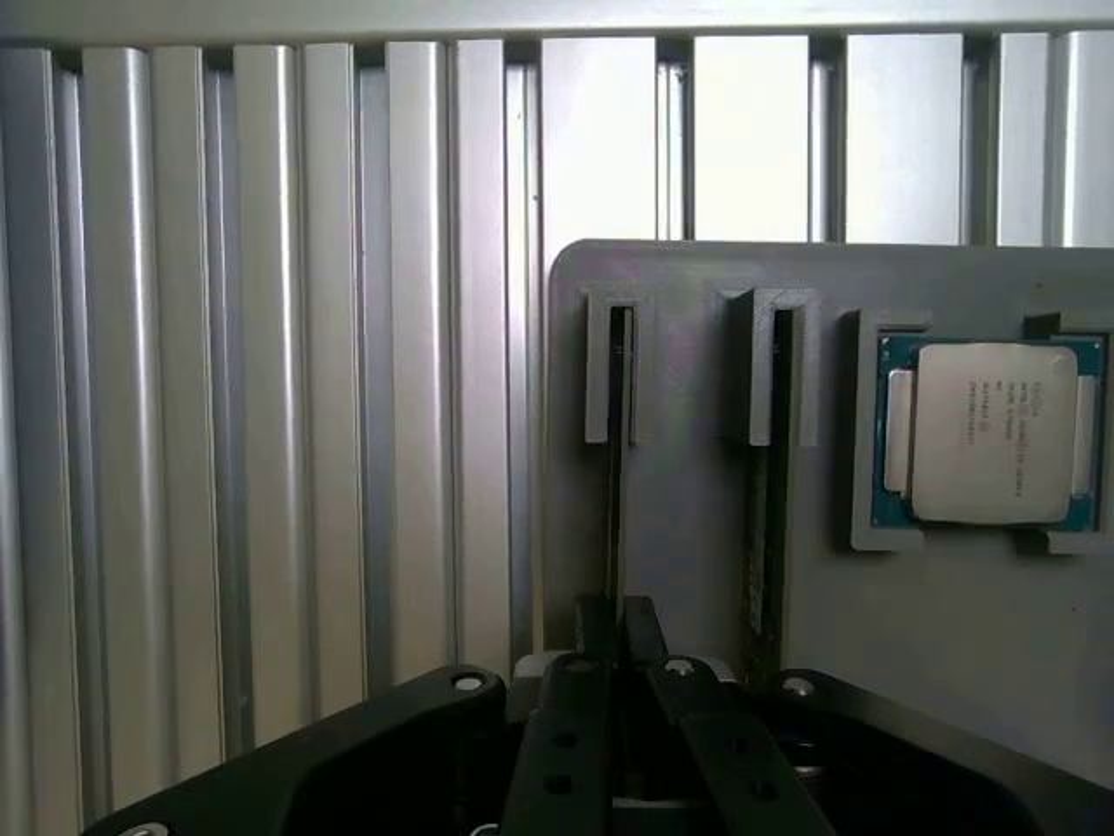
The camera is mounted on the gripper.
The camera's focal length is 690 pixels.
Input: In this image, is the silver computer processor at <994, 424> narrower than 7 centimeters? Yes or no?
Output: Yes.
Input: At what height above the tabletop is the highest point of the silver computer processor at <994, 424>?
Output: 2.2 centimeters.
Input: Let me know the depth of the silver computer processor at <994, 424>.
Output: 15.8 centimeters.
